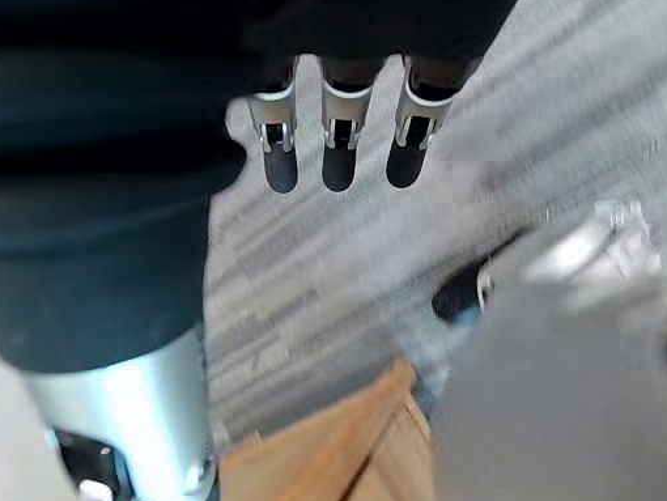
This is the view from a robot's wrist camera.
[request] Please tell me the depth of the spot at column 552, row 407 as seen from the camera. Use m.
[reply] From where the picture was taken, the spot at column 552, row 407 is about 0.147 metres away.
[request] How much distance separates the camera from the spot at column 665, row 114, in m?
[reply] The spot at column 665, row 114 is at a depth of 0.589 metres.
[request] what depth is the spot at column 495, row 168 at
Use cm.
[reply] The camera is separated from the spot at column 495, row 168 by 64.5 centimetres.
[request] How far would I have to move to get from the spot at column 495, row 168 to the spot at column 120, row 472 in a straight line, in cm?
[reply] The 3D distance between the spot at column 495, row 168 and the spot at column 120, row 472 comes to 66.8 centimetres.
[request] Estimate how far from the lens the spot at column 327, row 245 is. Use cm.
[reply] The camera sees the spot at column 327, row 245 at a depth of 73.9 centimetres.
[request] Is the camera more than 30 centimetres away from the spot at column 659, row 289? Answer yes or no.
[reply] no
